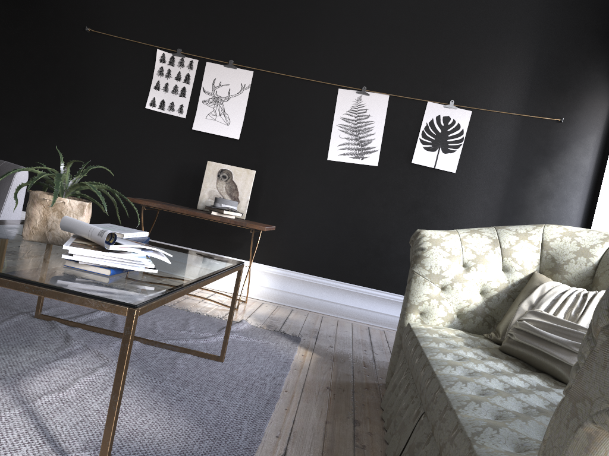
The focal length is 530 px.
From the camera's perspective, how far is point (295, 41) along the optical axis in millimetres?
4846

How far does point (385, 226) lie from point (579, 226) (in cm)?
171

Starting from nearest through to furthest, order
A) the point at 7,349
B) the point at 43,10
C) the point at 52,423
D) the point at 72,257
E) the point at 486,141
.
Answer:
the point at 72,257
the point at 52,423
the point at 7,349
the point at 486,141
the point at 43,10

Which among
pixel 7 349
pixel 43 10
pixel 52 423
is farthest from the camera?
pixel 43 10

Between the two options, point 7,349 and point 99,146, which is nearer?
point 7,349

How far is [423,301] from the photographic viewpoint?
2.95m

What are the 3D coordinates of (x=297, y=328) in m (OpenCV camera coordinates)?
(-0.06, 0.70, 4.06)

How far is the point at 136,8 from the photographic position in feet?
16.3

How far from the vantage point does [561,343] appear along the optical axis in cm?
211

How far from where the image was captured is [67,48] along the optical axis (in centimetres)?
503

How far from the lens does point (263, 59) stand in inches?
192

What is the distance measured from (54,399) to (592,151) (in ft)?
15.1

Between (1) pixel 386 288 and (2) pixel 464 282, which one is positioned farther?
(1) pixel 386 288

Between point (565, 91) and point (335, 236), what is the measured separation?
94.6 inches

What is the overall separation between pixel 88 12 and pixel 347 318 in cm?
378

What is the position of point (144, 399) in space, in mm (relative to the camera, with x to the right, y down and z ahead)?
(-659, 664, 2168)

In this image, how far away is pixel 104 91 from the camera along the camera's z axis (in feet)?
16.5

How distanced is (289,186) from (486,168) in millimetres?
1782

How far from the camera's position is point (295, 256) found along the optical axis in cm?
492

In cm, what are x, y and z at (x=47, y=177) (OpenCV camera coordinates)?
(-99, -23, 203)

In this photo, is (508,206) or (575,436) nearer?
(575,436)

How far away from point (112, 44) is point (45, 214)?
11.6ft

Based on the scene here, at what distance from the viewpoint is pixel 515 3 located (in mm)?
4670
